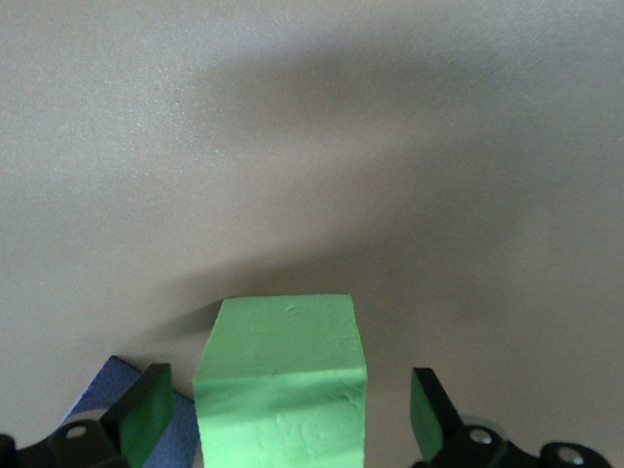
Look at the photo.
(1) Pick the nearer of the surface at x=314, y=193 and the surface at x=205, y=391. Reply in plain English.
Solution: The surface at x=205, y=391 is closest.
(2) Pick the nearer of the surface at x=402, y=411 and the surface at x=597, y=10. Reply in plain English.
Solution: The surface at x=597, y=10 is closest.
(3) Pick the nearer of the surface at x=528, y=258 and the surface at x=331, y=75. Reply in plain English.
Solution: The surface at x=331, y=75 is closest.
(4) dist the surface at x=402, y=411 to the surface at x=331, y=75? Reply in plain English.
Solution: My estimate is 6.8 in.
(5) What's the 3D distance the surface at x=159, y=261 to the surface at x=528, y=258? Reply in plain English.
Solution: About 6.8 in apart.
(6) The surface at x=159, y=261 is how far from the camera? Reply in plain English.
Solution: Roughly 7.3 in from the viewpoint.
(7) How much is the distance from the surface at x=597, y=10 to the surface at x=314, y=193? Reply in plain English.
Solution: Around 5.3 in, point to point.
